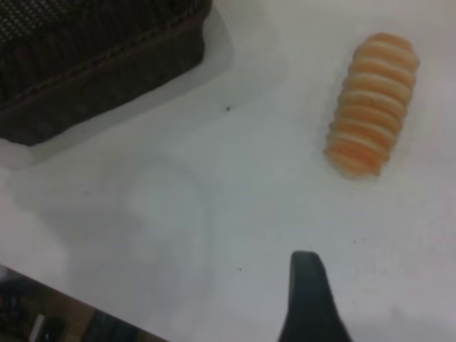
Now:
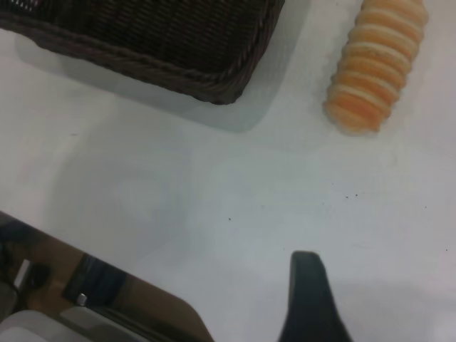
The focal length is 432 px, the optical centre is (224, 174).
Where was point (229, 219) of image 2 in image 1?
[237, 269]
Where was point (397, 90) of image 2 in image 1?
[394, 135]
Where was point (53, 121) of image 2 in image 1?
[63, 180]
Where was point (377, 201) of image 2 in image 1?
[384, 244]
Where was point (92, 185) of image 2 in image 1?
[101, 241]
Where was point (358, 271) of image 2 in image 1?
[371, 317]
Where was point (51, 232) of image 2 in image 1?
[62, 290]
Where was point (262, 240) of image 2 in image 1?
[271, 289]
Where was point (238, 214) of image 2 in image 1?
[246, 264]
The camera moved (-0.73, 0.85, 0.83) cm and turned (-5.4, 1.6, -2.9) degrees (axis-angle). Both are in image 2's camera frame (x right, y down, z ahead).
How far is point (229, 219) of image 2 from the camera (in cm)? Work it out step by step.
Match in image 1: (237, 269)
Lens distortion: small
Corrected for the turn = (237, 269) rotated by (5.4, -1.6, 2.9) degrees = (221, 227)
Shift in x = 221 - 229 = -8 px, too small to triangulate
Depth ~ 41.4 cm
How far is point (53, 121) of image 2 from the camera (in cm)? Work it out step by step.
Match in image 1: (63, 180)
Lens distortion: small
Corrected for the turn = (63, 180) rotated by (5.4, -1.6, 2.9) degrees = (49, 130)
Shift in y = 130 - 121 = 9 px, too small to triangulate
Depth ~ 47.1 cm
